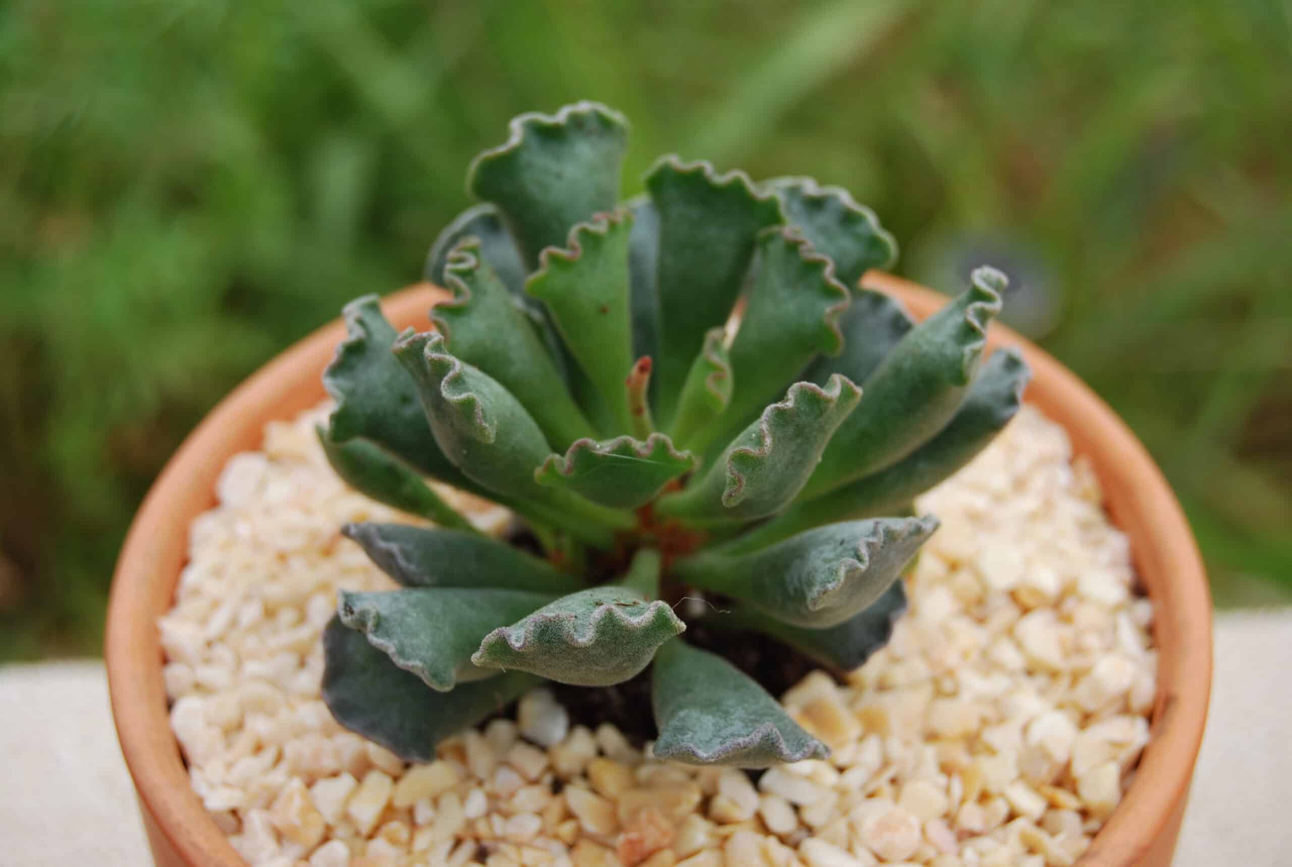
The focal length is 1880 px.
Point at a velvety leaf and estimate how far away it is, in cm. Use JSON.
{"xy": [920, 463], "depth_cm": 20.9}
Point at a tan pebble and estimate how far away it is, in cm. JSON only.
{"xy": [660, 800], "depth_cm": 20.8}
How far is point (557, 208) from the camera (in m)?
0.211
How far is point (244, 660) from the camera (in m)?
0.226
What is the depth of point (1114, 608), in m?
0.230
